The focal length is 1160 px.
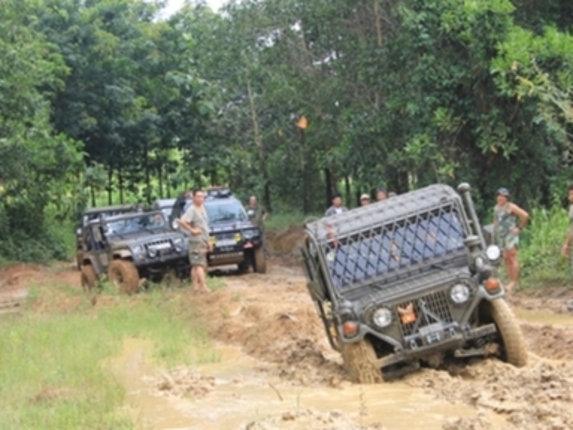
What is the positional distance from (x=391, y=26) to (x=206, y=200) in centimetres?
607

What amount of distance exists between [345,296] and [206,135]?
3228 centimetres

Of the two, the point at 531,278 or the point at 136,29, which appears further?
the point at 136,29

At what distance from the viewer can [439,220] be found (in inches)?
412

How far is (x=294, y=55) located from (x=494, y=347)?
2118 cm

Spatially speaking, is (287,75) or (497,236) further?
(287,75)

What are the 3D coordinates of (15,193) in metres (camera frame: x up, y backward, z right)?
(0.53, -29.23, -6.67)

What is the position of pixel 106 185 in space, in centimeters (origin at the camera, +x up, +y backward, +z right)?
(102, -4148, -631)

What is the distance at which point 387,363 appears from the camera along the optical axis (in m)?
9.75

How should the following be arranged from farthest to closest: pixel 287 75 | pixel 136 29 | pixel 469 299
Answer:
pixel 136 29
pixel 287 75
pixel 469 299

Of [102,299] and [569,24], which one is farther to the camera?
[569,24]

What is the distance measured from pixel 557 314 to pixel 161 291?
6486 mm

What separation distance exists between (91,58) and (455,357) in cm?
3109

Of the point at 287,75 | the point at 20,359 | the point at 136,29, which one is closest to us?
the point at 20,359

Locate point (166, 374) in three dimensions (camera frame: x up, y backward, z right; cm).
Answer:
(-156, -1149, -117)

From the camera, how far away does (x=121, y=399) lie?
989 cm

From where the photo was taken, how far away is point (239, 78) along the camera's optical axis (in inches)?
1294

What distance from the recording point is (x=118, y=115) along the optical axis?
40057mm

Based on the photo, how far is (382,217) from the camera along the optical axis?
34.4 ft

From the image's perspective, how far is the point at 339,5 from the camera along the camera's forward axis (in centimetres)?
2563

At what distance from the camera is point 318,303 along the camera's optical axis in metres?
10.7

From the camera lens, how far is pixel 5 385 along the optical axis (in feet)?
35.2

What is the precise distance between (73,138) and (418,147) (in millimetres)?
19403
